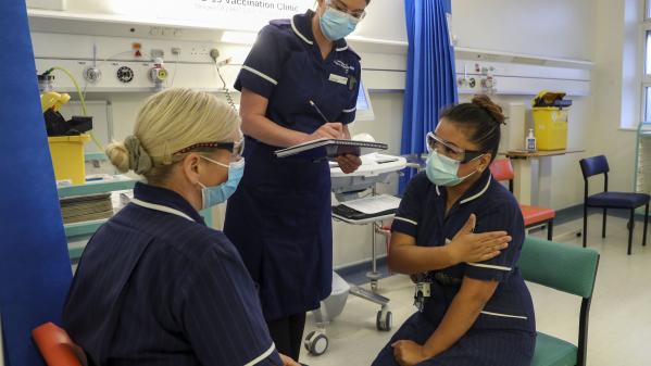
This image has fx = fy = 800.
From where this photo was taken, how far away is the spiral notebook? 2.00 m
From where this photo was taken, how far away is the white face mask at pixel 445,169? 1.98 m
From where this photo was taken, how far away is the document on trolley? 2.91 m
From where this photo was taken, how far away is the yellow clinical waste bin at pixel 550,120? 4.33 m
From where this photo was taken, how far away is the point at 222,281? 1.40 m
From where this photo was taken, how far away is the point at 343,96? 2.19 m
Camera-to-point at 284,292 range? 2.11 m
Give me the direct distance from the document on trolley at pixel 374,204 to the yellow clinical waste bin at pixel 550,120. 1.80 m
